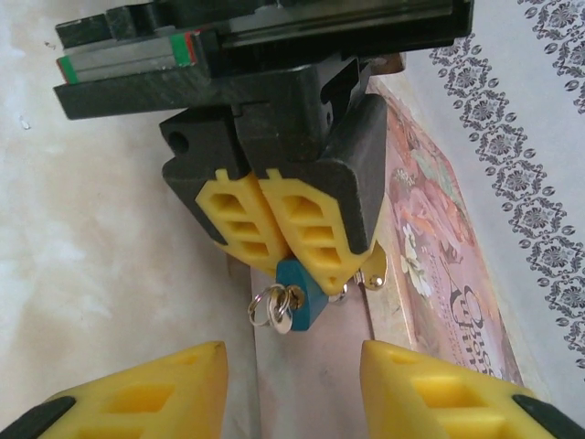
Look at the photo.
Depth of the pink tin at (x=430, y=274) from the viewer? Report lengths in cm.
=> approx. 18.2 cm
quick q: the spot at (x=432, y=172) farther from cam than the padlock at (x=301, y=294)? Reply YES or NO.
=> YES
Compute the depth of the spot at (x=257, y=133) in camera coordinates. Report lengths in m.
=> approx. 0.079 m
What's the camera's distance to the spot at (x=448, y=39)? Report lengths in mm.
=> approx. 81 mm
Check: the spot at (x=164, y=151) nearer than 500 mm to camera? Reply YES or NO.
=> YES
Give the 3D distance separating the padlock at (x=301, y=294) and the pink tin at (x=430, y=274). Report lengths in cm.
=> approx. 9.2 cm
